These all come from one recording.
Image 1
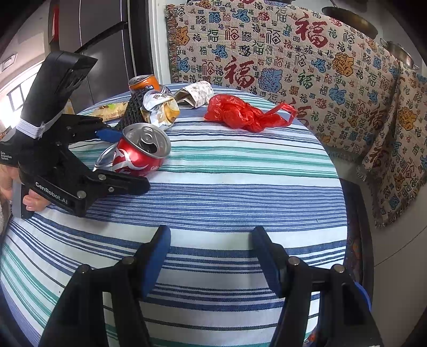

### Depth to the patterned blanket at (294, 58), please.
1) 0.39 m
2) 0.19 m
1) 0.39 m

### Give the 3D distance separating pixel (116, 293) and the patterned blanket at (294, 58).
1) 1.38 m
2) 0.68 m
2) 0.68 m

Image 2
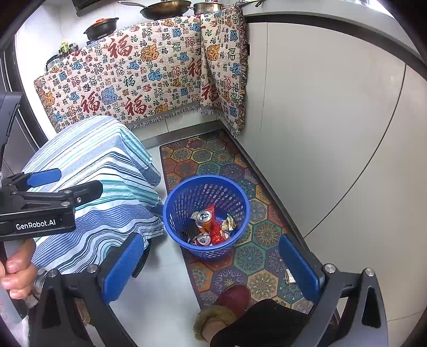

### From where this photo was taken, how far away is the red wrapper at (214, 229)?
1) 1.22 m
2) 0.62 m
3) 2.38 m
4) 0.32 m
2) 0.62 m

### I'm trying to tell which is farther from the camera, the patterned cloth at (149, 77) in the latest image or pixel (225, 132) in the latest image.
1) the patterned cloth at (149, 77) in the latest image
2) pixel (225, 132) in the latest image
2) pixel (225, 132) in the latest image

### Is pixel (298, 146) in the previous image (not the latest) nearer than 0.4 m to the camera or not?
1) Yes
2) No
1) Yes

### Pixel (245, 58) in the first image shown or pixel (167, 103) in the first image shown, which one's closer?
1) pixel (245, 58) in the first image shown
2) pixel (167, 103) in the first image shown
2) pixel (167, 103) in the first image shown

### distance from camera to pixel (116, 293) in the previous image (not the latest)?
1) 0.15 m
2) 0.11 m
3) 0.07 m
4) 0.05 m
4) 0.05 m

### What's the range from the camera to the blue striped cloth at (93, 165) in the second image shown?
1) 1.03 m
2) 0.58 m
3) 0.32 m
3) 0.32 m

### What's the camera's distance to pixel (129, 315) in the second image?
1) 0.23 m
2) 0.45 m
2) 0.45 m

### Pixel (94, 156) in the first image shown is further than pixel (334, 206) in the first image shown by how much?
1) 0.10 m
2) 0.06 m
2) 0.06 m

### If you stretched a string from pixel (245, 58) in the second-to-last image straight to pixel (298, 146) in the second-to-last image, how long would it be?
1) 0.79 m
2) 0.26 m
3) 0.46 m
3) 0.46 m

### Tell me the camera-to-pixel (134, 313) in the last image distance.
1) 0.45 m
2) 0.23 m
1) 0.45 m

